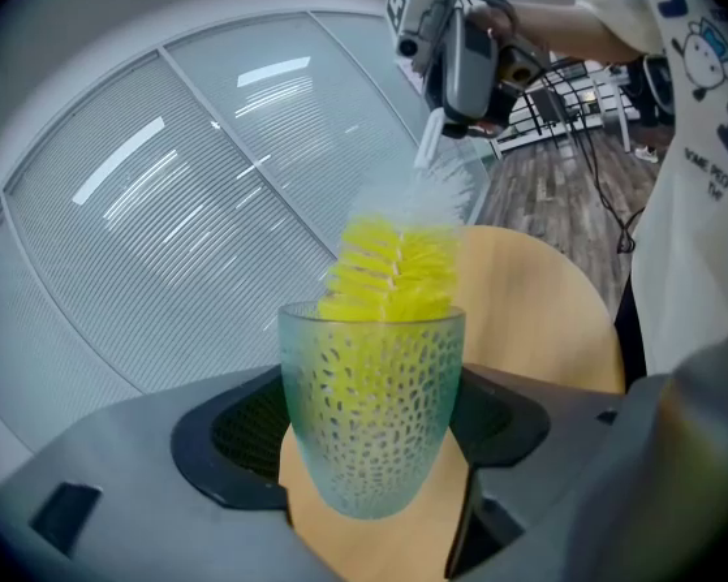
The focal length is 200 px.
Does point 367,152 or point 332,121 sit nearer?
point 332,121

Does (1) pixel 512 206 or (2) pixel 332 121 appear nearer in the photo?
(2) pixel 332 121

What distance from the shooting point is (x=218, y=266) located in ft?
2.242

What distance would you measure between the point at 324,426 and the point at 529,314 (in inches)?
15.13

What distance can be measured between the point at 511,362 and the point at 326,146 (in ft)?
3.813

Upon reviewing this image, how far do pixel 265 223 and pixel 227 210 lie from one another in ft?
0.559

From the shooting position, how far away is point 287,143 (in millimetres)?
764

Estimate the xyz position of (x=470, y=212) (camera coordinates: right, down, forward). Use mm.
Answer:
(1074, -766, 1725)

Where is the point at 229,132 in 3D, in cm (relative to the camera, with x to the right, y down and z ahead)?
(-60.3, -69.3, 60.4)

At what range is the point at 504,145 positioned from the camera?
7.270 ft

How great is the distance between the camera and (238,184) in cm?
68.3

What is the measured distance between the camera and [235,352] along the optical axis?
747mm

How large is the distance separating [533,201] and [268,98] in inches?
87.60

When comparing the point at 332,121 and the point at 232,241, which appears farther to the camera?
the point at 332,121

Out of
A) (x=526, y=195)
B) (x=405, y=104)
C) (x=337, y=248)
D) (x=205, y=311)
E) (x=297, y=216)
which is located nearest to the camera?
(x=205, y=311)

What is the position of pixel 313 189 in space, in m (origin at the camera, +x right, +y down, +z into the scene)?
(-0.252, -0.499, 0.874)

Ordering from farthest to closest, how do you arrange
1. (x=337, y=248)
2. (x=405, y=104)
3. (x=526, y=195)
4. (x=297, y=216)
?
(x=526, y=195) > (x=405, y=104) > (x=337, y=248) > (x=297, y=216)

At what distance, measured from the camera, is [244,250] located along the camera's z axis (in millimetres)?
737

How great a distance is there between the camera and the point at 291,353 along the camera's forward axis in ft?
0.213

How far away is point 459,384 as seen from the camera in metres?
0.072

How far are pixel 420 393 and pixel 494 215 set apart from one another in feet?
7.202

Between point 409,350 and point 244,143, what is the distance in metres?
1.052

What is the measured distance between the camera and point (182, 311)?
2.025ft
